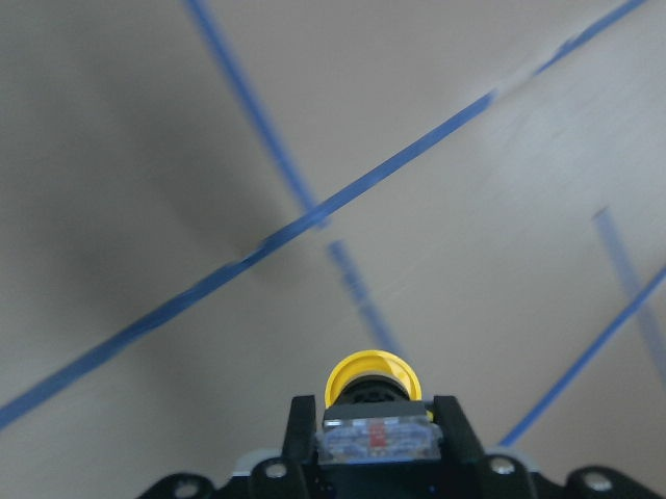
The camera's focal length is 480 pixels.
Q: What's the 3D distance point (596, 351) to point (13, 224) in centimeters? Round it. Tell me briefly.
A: Looks like 46 cm.
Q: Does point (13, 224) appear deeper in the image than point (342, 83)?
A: No.
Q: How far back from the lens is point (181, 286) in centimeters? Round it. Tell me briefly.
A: Point (181, 286) sits about 31 cm away.
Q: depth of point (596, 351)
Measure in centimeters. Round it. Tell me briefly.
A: Approximately 43 cm.
